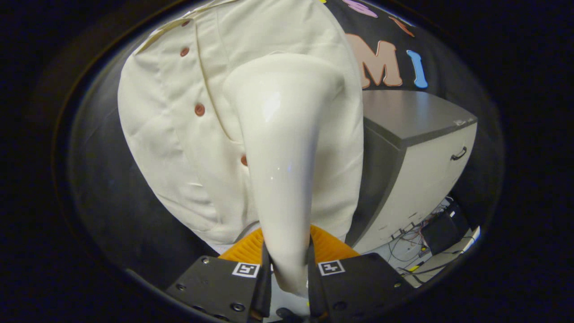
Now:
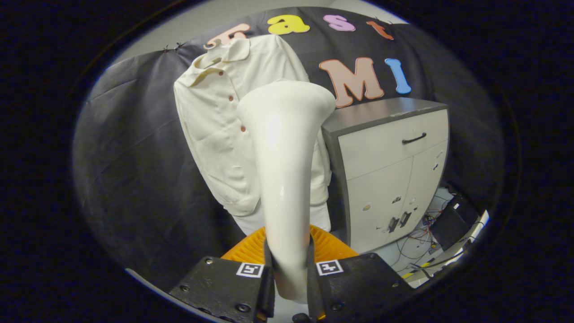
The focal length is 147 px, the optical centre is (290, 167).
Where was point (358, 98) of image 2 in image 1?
[376, 82]
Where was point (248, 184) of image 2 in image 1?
[218, 212]
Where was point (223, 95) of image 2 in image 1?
[173, 50]
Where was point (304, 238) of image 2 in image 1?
on the gripper
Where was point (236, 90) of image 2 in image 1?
[202, 34]
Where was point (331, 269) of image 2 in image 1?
on the gripper
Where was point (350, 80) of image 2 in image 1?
[370, 61]
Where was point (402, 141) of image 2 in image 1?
[452, 157]
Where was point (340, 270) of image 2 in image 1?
on the gripper
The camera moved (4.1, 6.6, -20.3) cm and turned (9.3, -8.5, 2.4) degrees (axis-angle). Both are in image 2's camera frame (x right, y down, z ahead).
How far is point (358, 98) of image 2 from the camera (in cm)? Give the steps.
Match in image 1: (376, 82)
Lens distortion: too large to triangulate
Estimated depth: about 63.0 cm
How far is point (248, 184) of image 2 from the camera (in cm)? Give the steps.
Match in image 1: (218, 212)
Lens distortion: too large to triangulate
Estimated depth: about 40.9 cm
